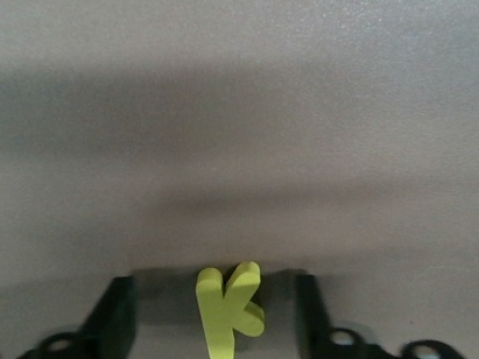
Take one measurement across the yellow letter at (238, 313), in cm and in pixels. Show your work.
Actual size ≈ 2.0 cm
Endpoints: (202, 319), (261, 310)
Size in the image = √((261 - 202)² + (319 - 310)²) = 60 px
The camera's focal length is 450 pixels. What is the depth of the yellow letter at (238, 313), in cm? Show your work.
Distance from the camera = focal length × actual size / size in the image = 450 × 2.0 / 60 = 15.0 cm
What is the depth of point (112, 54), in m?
0.141
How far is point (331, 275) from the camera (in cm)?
15.6
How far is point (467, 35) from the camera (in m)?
0.140
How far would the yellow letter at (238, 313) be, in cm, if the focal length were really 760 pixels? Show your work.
Distance from the camera = focal length × actual size / size in the image = 760 × 2.0 / 60 = 25.3 cm
